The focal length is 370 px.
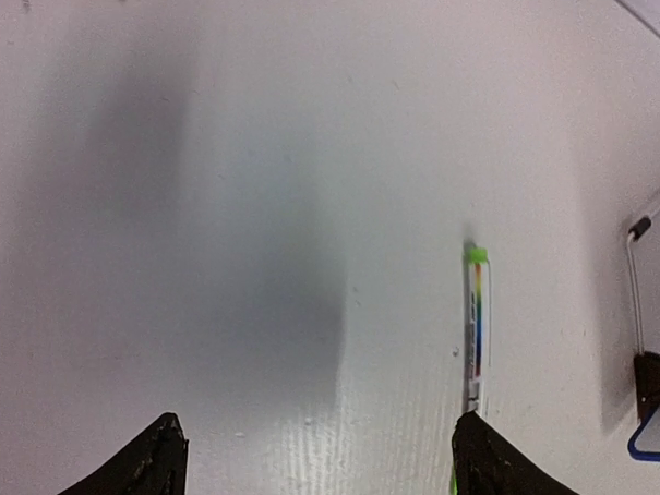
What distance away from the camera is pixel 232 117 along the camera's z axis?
6.23 inches

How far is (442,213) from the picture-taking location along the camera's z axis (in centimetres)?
18.1

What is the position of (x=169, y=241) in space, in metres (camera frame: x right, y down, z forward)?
(-0.067, -0.002, 0.146)

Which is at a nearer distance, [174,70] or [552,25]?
[174,70]

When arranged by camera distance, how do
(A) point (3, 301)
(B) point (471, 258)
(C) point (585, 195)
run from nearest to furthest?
(A) point (3, 301) < (B) point (471, 258) < (C) point (585, 195)

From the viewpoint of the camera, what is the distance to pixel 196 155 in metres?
0.152

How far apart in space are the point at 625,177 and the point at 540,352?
17.4cm

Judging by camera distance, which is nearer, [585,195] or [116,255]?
[116,255]

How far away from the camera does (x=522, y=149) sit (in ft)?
0.659

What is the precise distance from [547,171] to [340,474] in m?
0.211

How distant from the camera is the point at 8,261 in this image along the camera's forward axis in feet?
0.408

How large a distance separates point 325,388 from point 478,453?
8.9cm

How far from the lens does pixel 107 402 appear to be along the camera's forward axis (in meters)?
0.131

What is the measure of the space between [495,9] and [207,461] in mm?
330

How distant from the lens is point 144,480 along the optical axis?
2.56 inches

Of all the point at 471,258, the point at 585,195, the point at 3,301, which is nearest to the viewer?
the point at 3,301

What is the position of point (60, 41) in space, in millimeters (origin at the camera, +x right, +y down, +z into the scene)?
(-141, -108, 138)

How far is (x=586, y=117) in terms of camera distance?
0.227 metres

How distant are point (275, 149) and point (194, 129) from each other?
0.038m

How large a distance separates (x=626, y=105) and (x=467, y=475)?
1.153ft

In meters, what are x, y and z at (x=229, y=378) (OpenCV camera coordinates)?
(-0.042, 0.056, 0.147)

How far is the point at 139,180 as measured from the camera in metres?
0.145

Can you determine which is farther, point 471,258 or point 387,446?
point 471,258
